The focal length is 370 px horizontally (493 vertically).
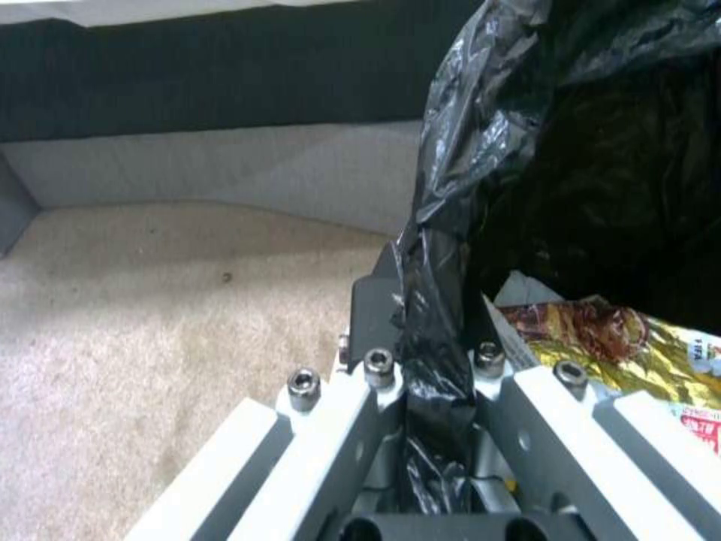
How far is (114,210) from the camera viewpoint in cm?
73.0

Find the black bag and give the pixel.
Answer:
(444, 248)

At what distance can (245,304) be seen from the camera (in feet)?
1.901

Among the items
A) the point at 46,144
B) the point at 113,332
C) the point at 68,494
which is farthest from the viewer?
the point at 46,144

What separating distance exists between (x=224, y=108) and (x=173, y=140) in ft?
0.667

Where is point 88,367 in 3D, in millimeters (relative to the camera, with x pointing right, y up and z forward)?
(-389, -101, 528)

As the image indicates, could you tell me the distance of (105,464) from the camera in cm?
44.7

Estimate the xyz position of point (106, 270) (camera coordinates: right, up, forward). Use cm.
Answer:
(-43.9, 0.6, 63.7)

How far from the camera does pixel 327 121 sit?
50.8 cm

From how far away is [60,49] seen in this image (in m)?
0.430

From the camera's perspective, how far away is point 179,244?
0.665 meters

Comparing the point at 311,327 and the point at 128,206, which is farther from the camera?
the point at 128,206

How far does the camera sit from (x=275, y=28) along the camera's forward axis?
1.397ft

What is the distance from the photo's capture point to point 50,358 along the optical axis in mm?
540

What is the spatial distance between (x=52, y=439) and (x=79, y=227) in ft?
1.183

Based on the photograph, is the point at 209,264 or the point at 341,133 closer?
the point at 341,133

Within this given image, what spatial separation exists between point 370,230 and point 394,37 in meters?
0.262

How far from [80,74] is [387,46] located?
38.3cm
